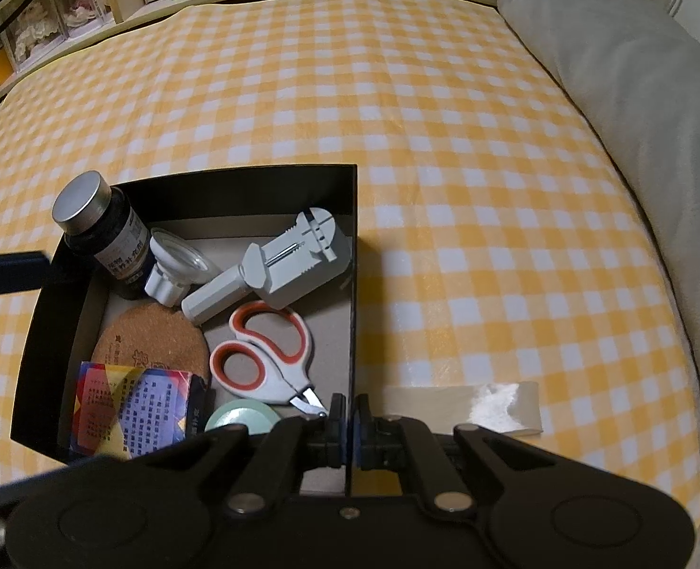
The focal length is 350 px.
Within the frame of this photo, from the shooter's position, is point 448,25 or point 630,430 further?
point 448,25

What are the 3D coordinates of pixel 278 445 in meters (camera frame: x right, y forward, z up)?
(-0.017, 0.076, -0.038)

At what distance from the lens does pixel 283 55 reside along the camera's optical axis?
1.112ft

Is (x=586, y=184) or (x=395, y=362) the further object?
(x=586, y=184)

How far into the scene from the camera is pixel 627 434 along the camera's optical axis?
0.179 meters

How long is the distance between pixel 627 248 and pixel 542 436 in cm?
20.0

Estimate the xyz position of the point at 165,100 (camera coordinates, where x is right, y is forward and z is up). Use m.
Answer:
(-0.202, 0.314, 0.208)

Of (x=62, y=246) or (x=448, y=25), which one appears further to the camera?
(x=448, y=25)

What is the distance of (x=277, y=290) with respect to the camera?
0.193 m

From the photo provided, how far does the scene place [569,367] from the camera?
204 millimetres

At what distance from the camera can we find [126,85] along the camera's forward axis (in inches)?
13.12

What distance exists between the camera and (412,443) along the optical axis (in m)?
0.076

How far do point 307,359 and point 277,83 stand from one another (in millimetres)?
283

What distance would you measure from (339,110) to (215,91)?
0.464 feet

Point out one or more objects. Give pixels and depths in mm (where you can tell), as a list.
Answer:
- colourful card pack [132, 408]: 162 mm
- beige strip [464, 408]: 188 mm
- black box [350, 231]
- cork coaster [150, 341]: 201 mm
- dark bottle [104, 231]: 169 mm

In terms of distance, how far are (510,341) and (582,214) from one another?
0.155 meters

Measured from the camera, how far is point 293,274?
195 mm

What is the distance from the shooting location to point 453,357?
0.679 feet
